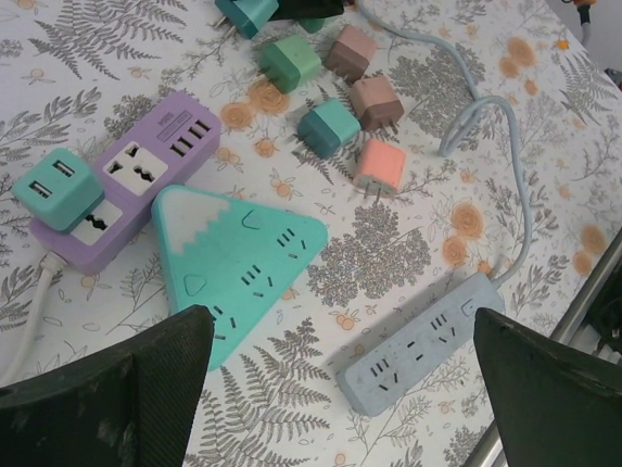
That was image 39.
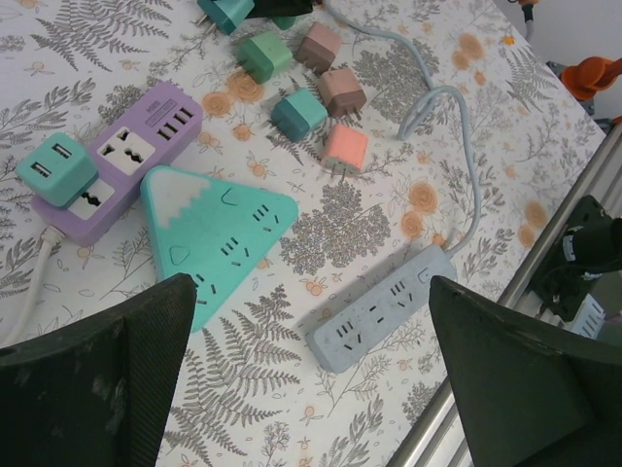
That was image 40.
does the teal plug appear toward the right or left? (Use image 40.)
left

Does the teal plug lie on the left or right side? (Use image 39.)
left

